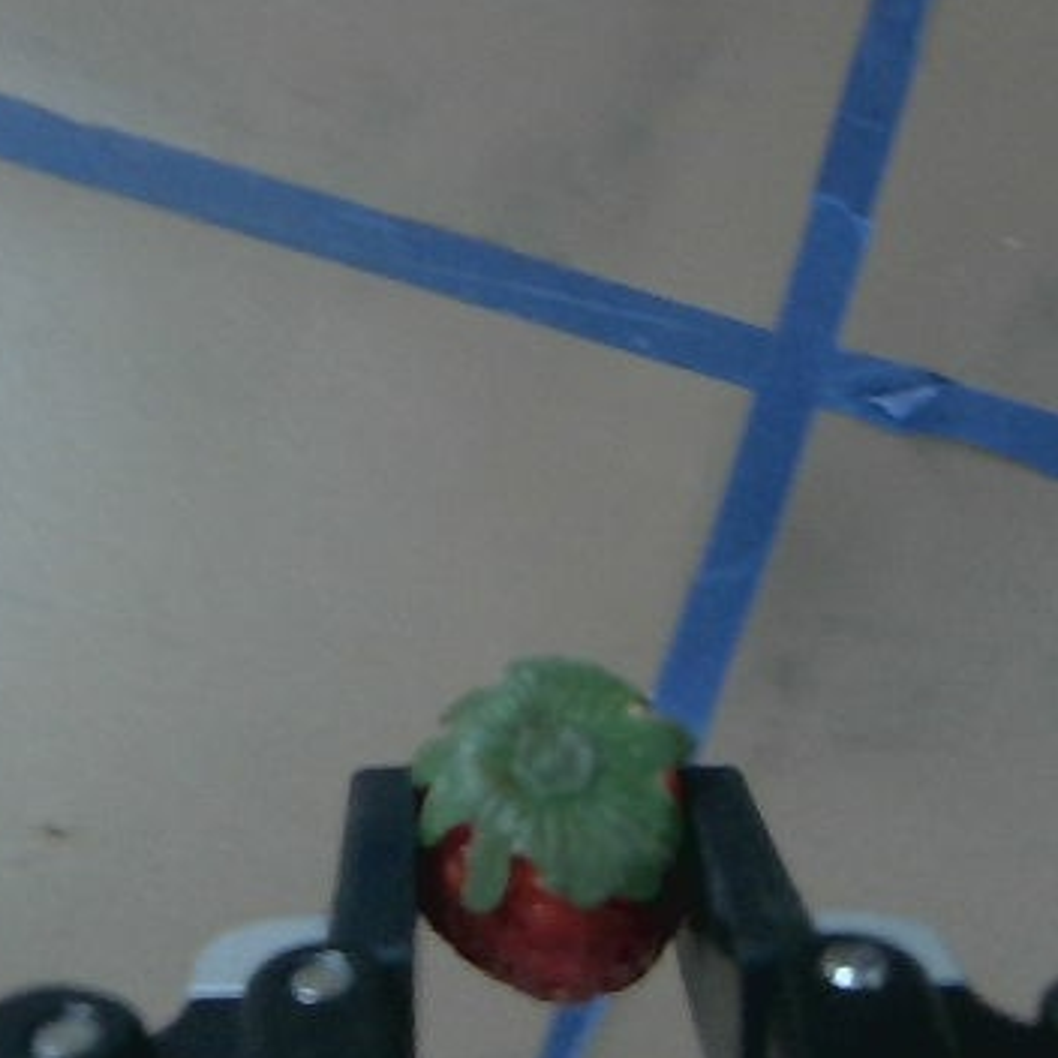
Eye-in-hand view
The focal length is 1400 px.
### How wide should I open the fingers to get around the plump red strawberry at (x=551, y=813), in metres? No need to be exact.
Best guess: 0.03 metres.

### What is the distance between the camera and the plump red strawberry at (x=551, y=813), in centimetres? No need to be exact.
14 centimetres.

